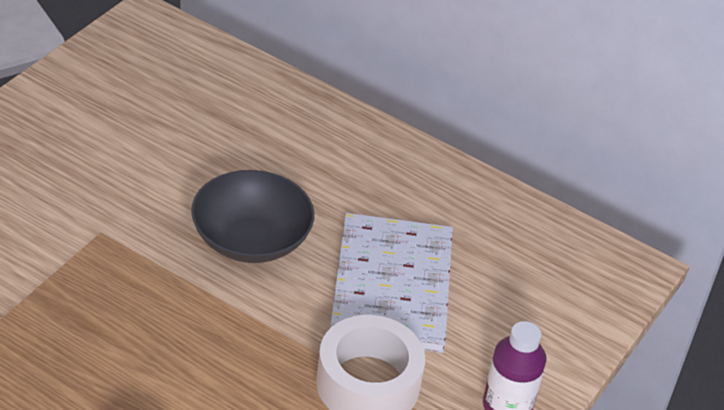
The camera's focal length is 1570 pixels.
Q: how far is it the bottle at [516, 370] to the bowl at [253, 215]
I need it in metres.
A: 0.40 m
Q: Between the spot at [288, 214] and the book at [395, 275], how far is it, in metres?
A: 0.15 m
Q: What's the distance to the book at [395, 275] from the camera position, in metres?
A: 1.77 m
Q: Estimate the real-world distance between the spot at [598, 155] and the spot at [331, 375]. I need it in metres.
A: 0.55 m
